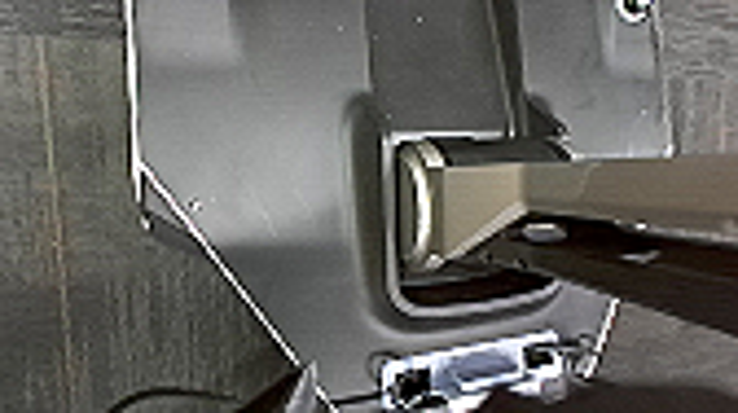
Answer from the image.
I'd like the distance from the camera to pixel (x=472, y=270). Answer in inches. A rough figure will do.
Looks like 18 in.
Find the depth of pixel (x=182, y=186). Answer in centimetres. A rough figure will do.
36 cm, roughly.
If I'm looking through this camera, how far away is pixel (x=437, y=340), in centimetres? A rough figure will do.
I'd say 42 cm.
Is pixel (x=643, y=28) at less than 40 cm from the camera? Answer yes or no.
no
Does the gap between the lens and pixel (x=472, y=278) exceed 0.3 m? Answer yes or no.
yes
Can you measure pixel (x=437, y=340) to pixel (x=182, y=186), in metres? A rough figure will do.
approx 0.30 m
